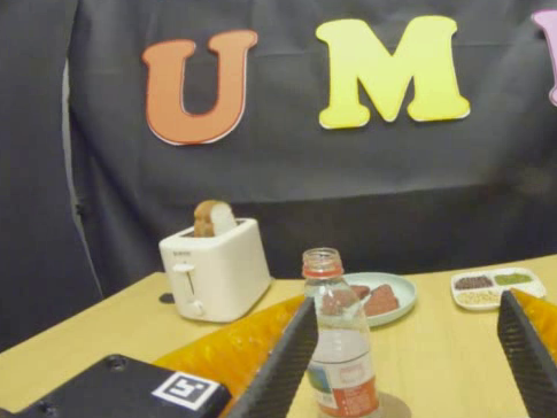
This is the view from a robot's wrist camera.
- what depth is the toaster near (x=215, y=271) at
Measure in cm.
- I'd estimate 57.4 centimetres.
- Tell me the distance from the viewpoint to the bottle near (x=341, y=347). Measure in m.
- That's 0.271 metres.
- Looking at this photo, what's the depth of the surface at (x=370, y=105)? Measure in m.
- 0.769 metres or so.
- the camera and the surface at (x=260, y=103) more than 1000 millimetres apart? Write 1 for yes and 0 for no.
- 0
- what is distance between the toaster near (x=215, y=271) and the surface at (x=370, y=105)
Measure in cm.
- Around 51.1 centimetres.
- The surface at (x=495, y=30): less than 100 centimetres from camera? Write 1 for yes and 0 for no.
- 1
